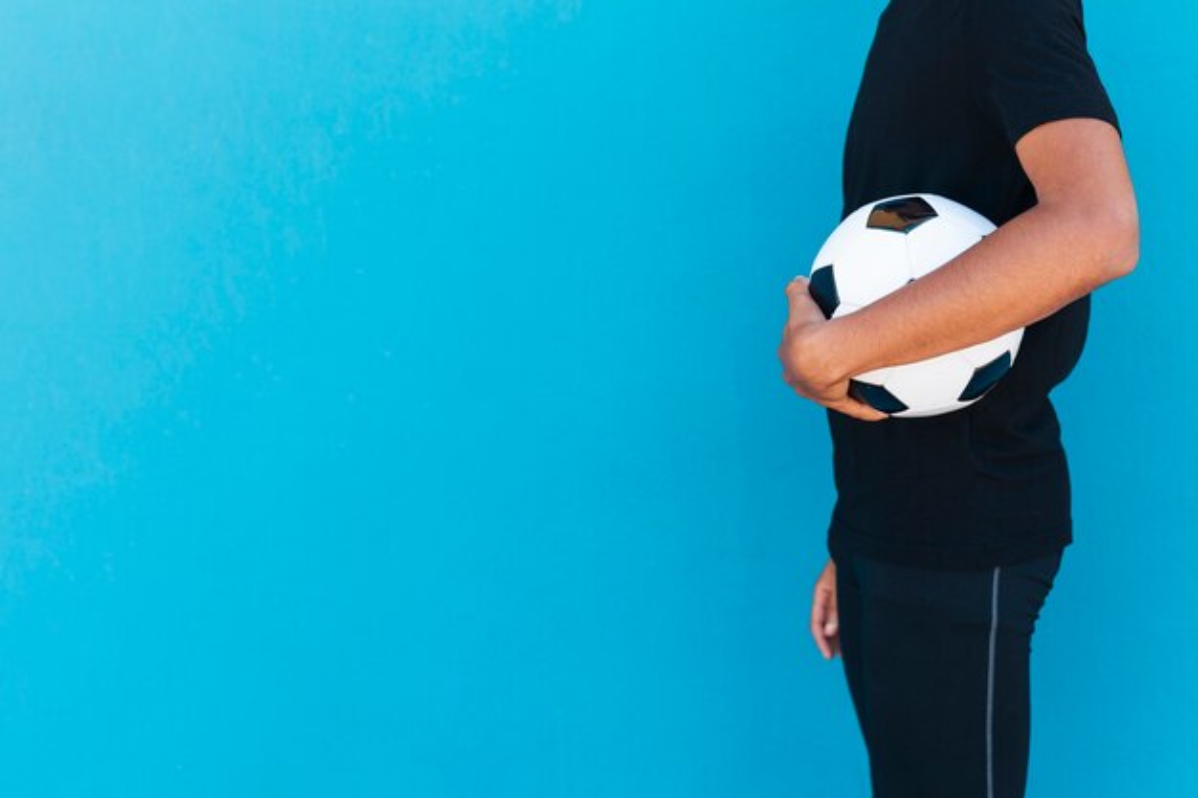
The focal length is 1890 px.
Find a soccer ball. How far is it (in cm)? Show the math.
Location: (890, 266)
Endpoints: (875, 201), (948, 412)
Span in pixels = √((948 − 875)² + (412 − 201)²) = 223 px
Physical span ≈ 22.0 cm
Distance from the camera = focal length × physical span ÷ span in pixels = 1890 × 22.0 ÷ 223 = 186.5 cm
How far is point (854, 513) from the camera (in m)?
2.018
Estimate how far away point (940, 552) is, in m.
1.913
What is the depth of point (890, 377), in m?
1.858
